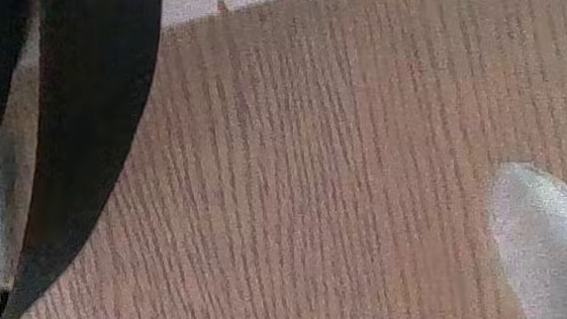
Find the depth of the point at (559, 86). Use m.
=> ~0.277 metres
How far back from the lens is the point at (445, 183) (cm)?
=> ~26.0 centimetres
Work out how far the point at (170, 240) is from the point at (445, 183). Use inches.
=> ~4.3 inches
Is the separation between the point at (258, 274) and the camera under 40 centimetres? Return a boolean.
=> true
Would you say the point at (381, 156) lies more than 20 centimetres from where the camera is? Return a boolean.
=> true
